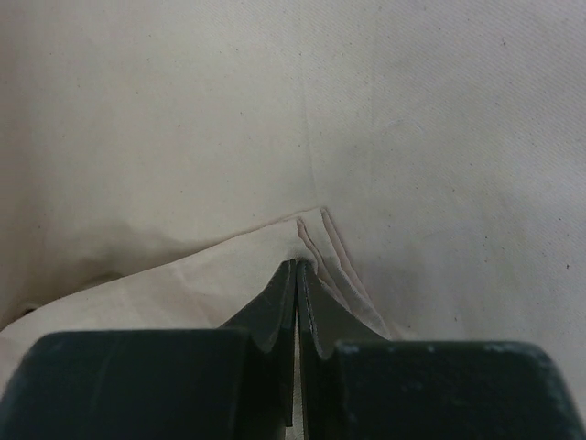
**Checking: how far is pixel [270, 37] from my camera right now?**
11.7 cm.

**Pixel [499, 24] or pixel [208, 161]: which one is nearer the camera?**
Pixel [499, 24].

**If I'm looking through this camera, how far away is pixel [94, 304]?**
19.0 cm.

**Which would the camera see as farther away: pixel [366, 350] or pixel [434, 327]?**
Pixel [434, 327].

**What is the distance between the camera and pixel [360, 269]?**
13.5 cm.

